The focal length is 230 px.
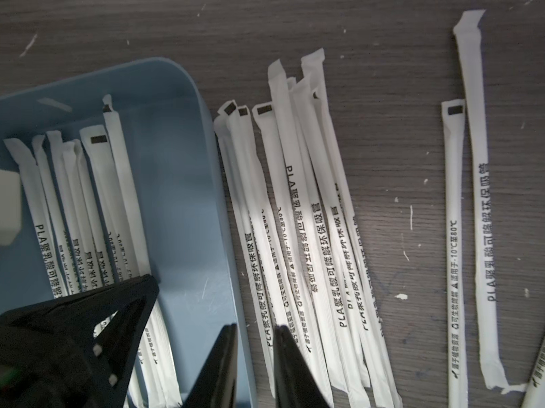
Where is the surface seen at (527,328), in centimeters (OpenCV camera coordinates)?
(18.0, 8.2, 17.0)

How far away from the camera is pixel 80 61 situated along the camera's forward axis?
169 mm

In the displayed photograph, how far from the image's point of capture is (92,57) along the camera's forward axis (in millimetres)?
168

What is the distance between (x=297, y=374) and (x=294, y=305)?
11.2cm

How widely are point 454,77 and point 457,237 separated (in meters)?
0.098

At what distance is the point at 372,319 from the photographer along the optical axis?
172mm

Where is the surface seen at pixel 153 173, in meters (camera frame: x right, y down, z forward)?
(-0.092, -0.022, 0.172)

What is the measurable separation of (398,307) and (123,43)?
0.275 meters

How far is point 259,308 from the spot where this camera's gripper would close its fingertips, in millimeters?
88

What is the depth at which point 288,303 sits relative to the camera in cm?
17.8

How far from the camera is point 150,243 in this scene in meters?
0.181

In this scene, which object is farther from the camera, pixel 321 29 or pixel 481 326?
pixel 481 326

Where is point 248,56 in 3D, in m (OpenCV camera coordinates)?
(-0.017, -0.095, 0.157)

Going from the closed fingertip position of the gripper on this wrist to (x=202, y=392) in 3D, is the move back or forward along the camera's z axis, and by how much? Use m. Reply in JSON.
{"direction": "back", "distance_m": 0.030}

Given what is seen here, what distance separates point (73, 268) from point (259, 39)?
0.225 metres

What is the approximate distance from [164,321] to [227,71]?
0.193 m

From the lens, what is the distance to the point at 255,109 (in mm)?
160

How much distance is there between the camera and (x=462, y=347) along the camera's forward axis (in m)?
0.175

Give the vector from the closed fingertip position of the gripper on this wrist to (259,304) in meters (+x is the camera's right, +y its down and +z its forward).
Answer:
(-0.007, 0.023, 0.084)

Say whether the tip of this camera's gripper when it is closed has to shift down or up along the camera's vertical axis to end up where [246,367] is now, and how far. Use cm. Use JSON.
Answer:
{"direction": "down", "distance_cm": 6.7}

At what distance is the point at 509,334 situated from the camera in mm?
171

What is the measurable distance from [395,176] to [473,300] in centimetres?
10.2

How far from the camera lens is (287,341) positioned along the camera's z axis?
0.278ft
